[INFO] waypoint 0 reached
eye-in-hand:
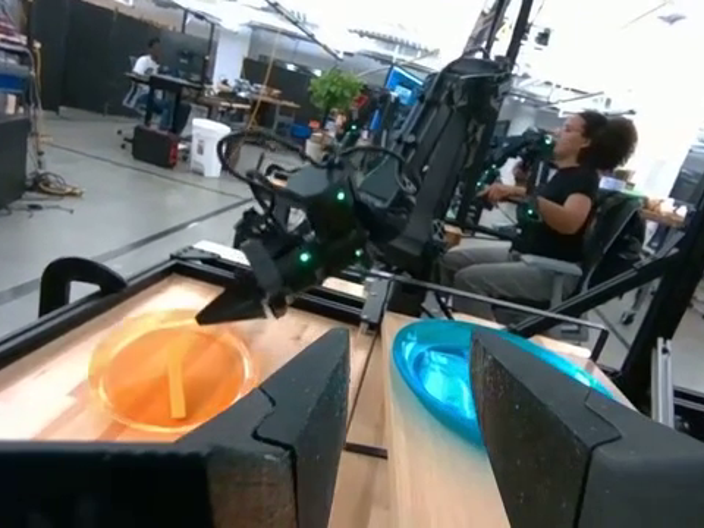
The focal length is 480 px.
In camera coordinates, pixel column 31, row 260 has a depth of 2.70 metres.
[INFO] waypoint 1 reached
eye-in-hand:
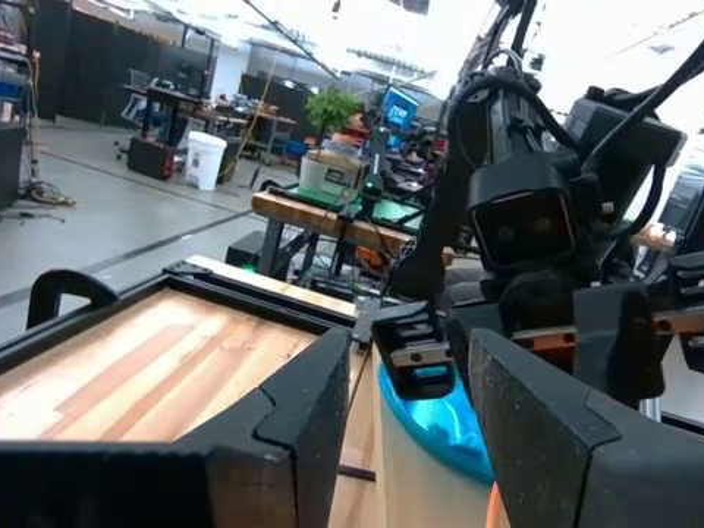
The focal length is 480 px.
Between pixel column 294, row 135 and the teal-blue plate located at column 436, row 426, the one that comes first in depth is the teal-blue plate located at column 436, row 426.
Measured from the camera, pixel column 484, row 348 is 0.09 metres away.
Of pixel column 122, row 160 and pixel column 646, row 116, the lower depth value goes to pixel column 646, row 116.
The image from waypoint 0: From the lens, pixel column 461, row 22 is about 4.70 metres away.
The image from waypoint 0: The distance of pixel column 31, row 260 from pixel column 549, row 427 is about 3.19 metres.
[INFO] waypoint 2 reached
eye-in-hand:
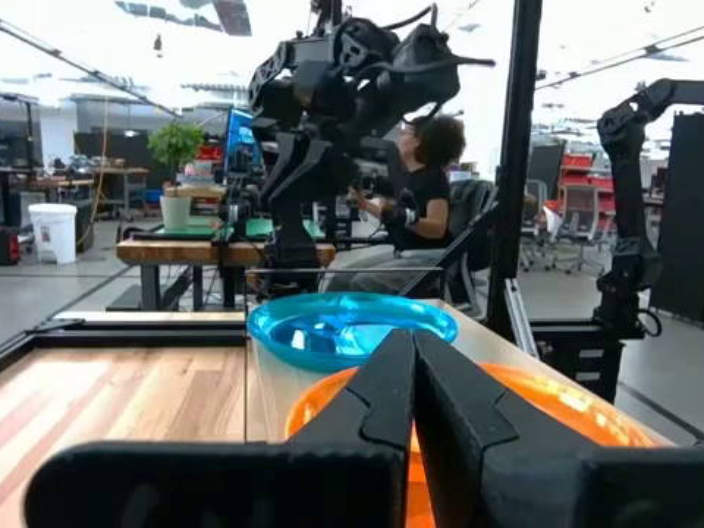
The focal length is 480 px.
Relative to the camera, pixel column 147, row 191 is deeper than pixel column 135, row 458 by 5.51 metres.
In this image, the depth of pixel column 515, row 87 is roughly 0.73 metres.
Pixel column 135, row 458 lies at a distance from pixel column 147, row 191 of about 6.04 metres.
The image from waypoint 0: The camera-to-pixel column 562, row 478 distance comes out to 0.06 metres.
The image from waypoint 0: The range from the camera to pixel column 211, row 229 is 3.95 metres.
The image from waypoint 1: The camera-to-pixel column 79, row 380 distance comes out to 0.49 metres.
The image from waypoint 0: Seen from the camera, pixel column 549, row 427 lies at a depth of 0.07 metres.
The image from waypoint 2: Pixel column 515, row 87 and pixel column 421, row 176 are 1.21 metres apart.
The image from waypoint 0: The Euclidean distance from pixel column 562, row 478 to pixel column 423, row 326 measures 0.30 metres.
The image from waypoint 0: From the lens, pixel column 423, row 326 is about 0.36 metres away.
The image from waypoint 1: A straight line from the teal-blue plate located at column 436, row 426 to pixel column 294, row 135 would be 5.71 metres long.
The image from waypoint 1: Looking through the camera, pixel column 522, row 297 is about 0.24 metres away.
